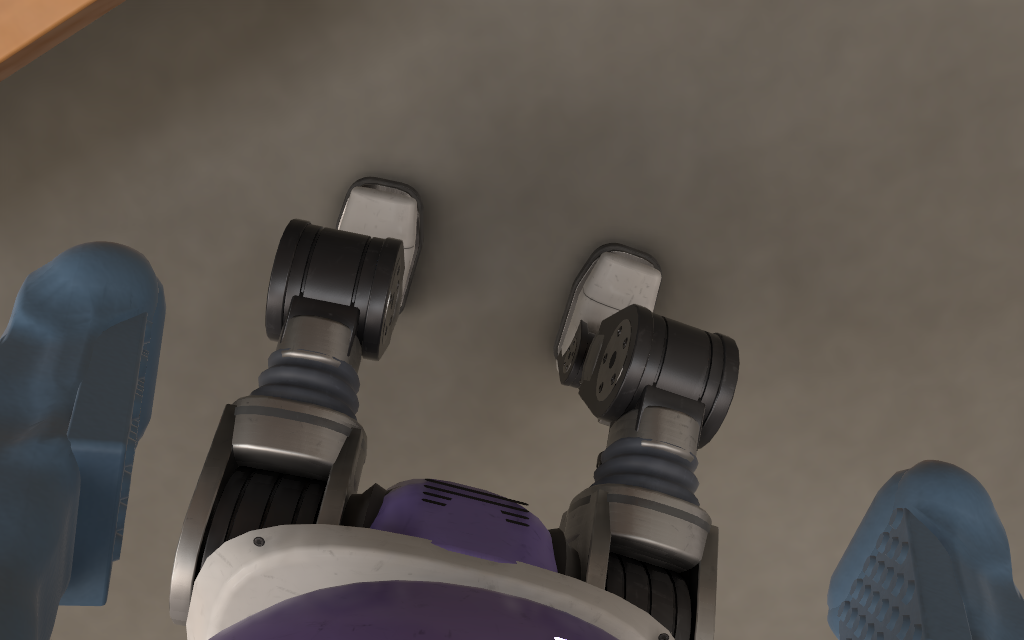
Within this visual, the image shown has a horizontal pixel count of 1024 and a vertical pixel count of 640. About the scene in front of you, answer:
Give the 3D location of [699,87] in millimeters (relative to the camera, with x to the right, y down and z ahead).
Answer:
(238, -295, 1186)

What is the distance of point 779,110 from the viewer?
3.926 ft

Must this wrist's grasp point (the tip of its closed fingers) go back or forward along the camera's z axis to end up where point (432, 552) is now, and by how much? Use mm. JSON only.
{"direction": "forward", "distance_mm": 569}

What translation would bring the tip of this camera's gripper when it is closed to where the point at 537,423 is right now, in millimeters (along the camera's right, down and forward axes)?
(37, 138, 1266)

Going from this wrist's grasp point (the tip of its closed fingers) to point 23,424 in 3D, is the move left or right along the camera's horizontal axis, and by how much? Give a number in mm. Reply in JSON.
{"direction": "left", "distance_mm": 50}

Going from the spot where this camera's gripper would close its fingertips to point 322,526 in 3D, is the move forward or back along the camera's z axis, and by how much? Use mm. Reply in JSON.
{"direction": "forward", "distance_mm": 575}

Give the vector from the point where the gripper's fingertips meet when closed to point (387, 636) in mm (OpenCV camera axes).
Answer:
(-62, 138, 324)

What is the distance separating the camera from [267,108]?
120.9 centimetres

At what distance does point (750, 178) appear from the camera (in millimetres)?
1235

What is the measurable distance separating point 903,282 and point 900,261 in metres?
0.032

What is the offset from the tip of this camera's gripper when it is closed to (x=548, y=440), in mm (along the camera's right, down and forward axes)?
(54, 165, 1278)

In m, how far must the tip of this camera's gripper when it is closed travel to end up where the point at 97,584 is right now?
0.059

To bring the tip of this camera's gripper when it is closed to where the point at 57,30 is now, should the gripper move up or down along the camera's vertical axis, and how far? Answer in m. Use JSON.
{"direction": "up", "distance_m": 0.149}

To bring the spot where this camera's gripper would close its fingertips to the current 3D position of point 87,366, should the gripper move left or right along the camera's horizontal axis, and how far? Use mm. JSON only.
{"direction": "left", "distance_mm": 47}

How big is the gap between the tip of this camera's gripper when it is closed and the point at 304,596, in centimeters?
43.2

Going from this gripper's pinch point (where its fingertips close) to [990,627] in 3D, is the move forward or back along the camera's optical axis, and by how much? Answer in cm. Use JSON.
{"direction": "back", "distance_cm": 2.7}

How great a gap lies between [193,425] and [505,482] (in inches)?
18.94

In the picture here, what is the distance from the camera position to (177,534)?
1.502 meters

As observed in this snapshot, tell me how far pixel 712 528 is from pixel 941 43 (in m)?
0.702

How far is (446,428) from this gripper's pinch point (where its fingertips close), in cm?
128.5
